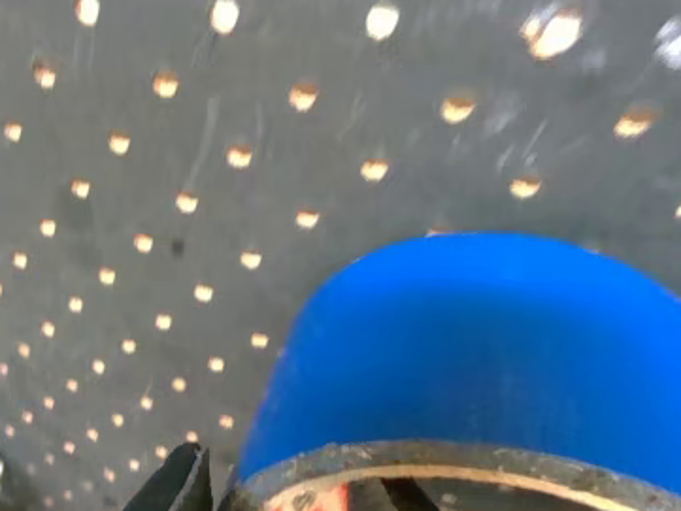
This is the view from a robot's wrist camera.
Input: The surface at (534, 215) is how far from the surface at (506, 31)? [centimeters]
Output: 3.4
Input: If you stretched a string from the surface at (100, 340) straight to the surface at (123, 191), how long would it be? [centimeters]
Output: 5.2
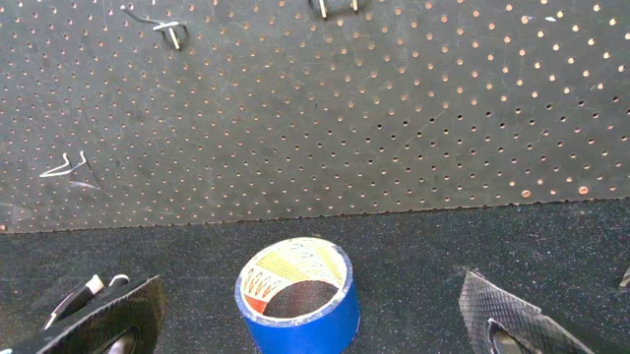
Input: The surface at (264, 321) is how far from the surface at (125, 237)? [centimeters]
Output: 31.4
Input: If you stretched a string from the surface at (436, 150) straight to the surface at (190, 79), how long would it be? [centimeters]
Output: 26.8
